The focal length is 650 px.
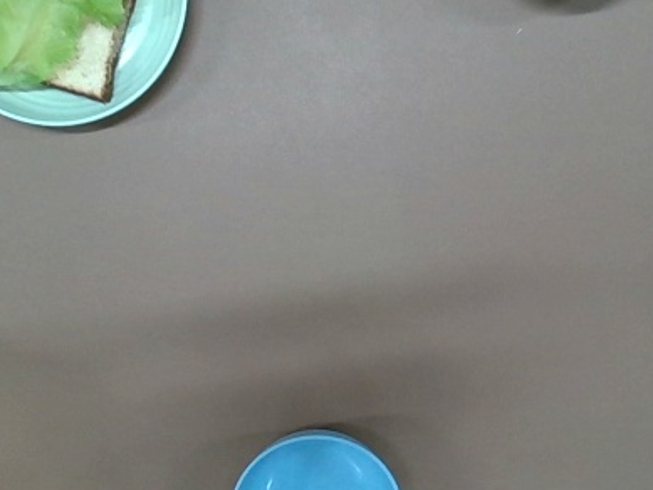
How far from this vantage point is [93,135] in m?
0.505

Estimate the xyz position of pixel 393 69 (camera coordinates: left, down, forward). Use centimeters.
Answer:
(-5.1, -13.3, 49.9)

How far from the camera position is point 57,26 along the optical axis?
0.469 m

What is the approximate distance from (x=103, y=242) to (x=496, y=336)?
32.5 cm

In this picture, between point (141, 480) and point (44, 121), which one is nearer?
point (44, 121)

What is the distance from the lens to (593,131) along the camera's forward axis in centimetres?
50.7

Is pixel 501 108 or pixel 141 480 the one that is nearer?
pixel 501 108

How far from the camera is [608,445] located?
1.778ft

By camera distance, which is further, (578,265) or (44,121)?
(578,265)

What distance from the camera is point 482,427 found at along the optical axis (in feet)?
1.768

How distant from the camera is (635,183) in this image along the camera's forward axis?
1.681 ft

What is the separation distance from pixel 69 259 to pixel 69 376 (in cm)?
9.8

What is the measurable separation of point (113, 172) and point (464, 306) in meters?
0.297

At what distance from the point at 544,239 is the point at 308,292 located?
194 millimetres

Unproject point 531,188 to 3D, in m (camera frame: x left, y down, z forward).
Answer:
(-0.161, -0.044, 0.512)

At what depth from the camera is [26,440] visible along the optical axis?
21.16 inches

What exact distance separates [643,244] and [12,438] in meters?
0.543

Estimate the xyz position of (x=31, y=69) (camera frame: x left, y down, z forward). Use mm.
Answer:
(213, -126, 473)

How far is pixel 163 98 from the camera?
1.644 feet

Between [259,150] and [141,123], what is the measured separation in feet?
0.303

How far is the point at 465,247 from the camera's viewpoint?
0.518 metres
